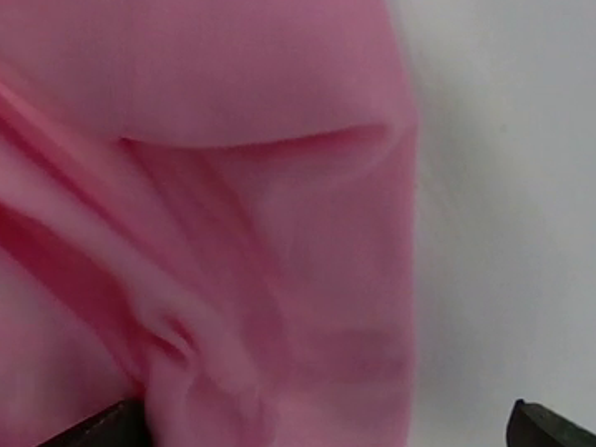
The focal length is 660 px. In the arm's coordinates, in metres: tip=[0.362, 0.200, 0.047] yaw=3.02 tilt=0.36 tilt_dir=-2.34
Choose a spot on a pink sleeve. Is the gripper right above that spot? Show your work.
Pink sleeve: at (249, 376)
Spot straight below the gripper: (301, 341)
Offset right in the picture ≈ -0.014 m
Offset up in the picture ≈ -0.007 m
Picture right, in the arm's axes = (cos(yaw), sin(yaw)) = (cos(3.02), sin(3.02)) = (-0.993, 0.121)
Picture up, in the arm's axes = (-sin(yaw), cos(yaw)) = (-0.121, -0.993)
Move = offset right * picture right + offset up * picture up = -0.014 * (-0.993, 0.121) + (-0.007) * (-0.121, -0.993) = (0.015, 0.005) m
Target = tip + move = (0.362, 0.200) + (0.015, 0.005) = (0.377, 0.205) m
Length of the move = sqrt(0.015^2 + 0.005^2) = 0.016 m
Lined up (within 0.02 m)? 0.016 < 0.02, so yes
